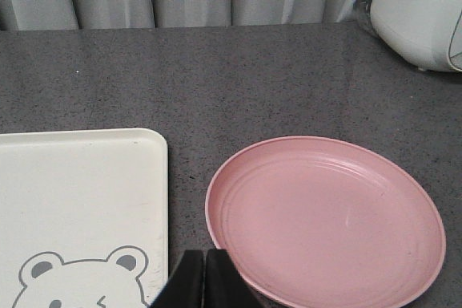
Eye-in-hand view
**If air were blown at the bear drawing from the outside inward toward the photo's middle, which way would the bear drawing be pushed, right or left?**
right

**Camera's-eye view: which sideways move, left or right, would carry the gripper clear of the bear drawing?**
right

